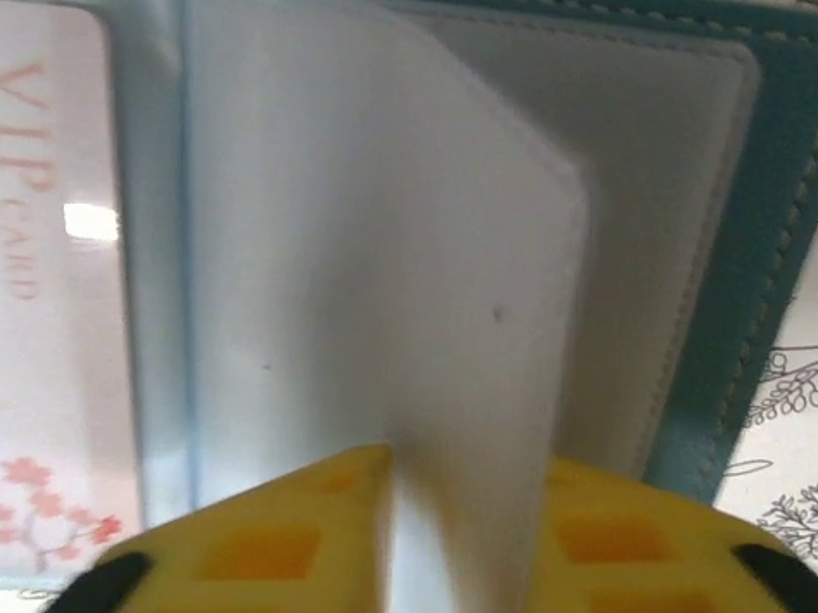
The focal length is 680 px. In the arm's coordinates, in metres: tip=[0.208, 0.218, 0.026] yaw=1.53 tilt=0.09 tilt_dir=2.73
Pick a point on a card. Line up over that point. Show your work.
Card: pixel (6, 467)
Where the gripper would land: (439, 474)
Error right in the image: about -0.061 m
Error up in the image: about 0.000 m
Image right, in the arm's axes = (cos(yaw), sin(yaw)) = (cos(1.53), sin(1.53)) = (0.041, 0.999)
Image up, in the arm's axes = (-sin(yaw), cos(yaw)) = (-0.999, 0.041)
Move = error right * image right + error up * image up = -0.061 * (0.041, 0.999) + 0.000 * (-0.999, 0.041) = (-0.003, -0.061) m
New position = tip + move = (0.208, 0.218) + (-0.003, -0.061) = (0.205, 0.157) m
Length of the move = sqrt((-0.003)^2 + (-0.061)^2) = 0.061 m
Lined up already (within 0.02 m)? 0.061 >= 0.02, so no
